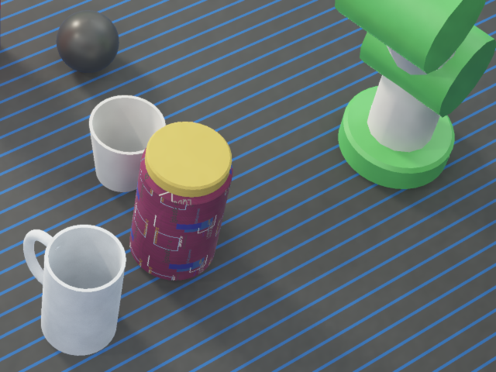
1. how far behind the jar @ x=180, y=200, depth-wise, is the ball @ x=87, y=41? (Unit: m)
0.20 metres
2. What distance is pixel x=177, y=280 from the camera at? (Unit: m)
1.34 metres
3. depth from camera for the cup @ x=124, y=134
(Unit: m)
1.41 metres
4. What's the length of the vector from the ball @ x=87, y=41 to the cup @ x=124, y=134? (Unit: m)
0.11 metres
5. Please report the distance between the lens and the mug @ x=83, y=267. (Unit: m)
1.29 metres
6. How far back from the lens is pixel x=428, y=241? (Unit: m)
1.42 metres
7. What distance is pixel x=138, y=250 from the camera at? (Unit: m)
1.33 metres
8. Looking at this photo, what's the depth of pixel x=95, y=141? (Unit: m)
1.34 metres
